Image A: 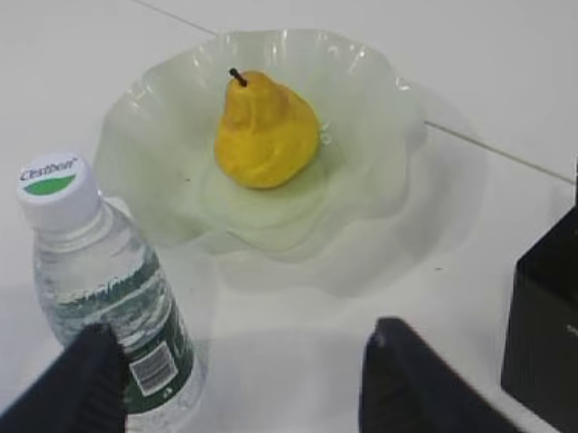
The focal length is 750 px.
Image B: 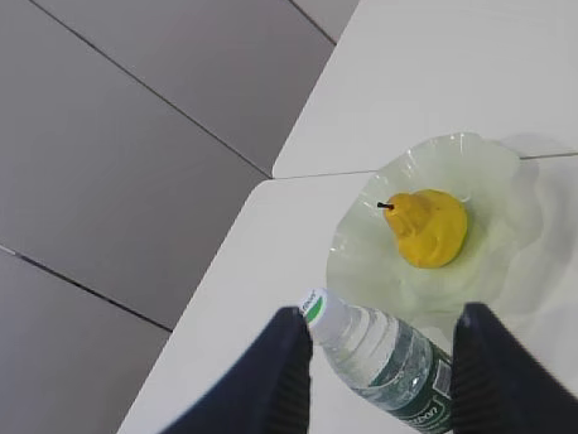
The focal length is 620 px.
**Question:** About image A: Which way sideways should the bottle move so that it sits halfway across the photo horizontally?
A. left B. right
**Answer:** B.

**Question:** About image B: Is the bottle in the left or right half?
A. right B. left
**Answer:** A.

